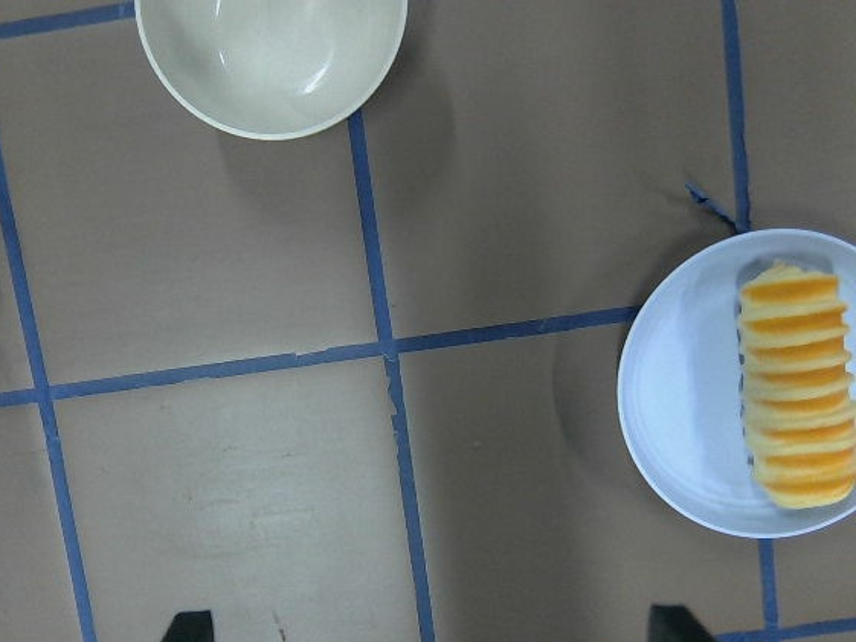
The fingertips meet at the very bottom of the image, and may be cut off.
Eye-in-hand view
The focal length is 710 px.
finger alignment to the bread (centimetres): right: 25 and up: 0
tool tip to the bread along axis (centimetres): 28
